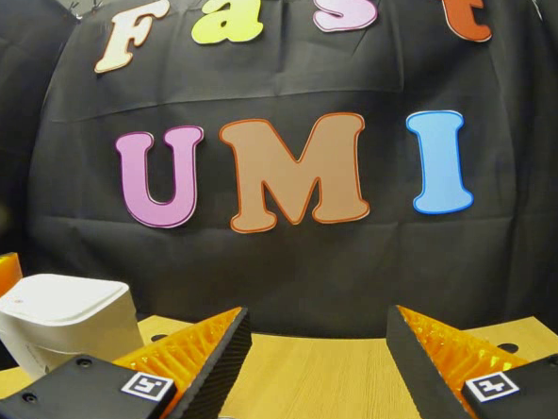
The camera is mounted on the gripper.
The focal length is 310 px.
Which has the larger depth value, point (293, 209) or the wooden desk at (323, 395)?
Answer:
That would be point (293, 209).
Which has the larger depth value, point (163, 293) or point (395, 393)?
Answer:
That would be point (163, 293).
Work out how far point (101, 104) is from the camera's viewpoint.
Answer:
Approximately 78.1 cm.
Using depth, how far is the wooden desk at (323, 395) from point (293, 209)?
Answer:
Around 46.1 cm.
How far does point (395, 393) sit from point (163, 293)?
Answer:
Roughly 64.6 cm in a straight line.
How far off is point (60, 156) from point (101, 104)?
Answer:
Just about 22.3 cm.
